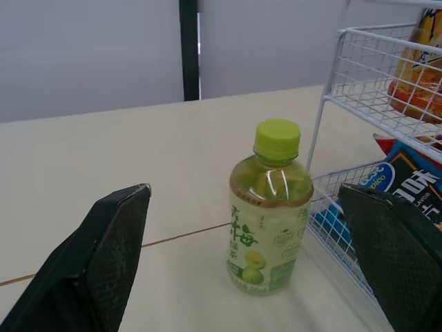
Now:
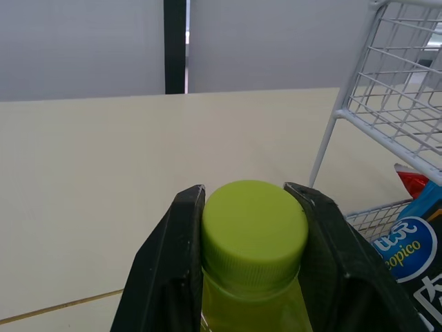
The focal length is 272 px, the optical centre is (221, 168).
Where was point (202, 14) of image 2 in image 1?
[211, 29]
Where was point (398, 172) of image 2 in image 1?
[376, 139]
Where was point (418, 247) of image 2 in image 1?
[383, 178]
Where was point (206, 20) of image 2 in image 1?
[215, 34]
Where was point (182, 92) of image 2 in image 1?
[197, 98]
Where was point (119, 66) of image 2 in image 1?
[143, 79]
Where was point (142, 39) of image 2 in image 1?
[162, 54]
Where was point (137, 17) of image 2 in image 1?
[157, 37]
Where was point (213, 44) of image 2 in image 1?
[222, 54]
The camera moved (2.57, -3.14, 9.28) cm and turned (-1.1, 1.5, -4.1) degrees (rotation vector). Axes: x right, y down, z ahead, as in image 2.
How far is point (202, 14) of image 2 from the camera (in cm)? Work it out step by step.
In image 1: (211, 29)
Lens distortion: small
Corrected for the turn = (211, 29) rotated by (1.1, -1.5, 4.1) degrees = (214, 22)
Disparity in x = 214 - 202 = 12 px
Pixels from centre = 214 - 221 = -7 px
Depth = (focal length * move right - pixels from centre * move ahead) / disparity = (272 * 2.57 - (-7) * 9.28) / 12 = (699.04 - (-64.96)) / 12 = 764 / 12 = 63.7 cm
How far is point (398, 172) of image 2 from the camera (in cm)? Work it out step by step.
In image 1: (376, 139)
Lens distortion: small
Corrected for the turn = (376, 139) rotated by (1.1, -1.5, 4.1) degrees = (369, 145)
Disparity in x = 369 - 398 = -29 px
Pixels from centre = 369 - 221 = 148 px
Depth = (focal length * move right - pixels from centre * move ahead) / disparity = (272 * 2.57 - 148 * 9.28) / (-29) = (699.04 - 1373.44) / (-29) = -674.4 / (-29) = 23.3 cm
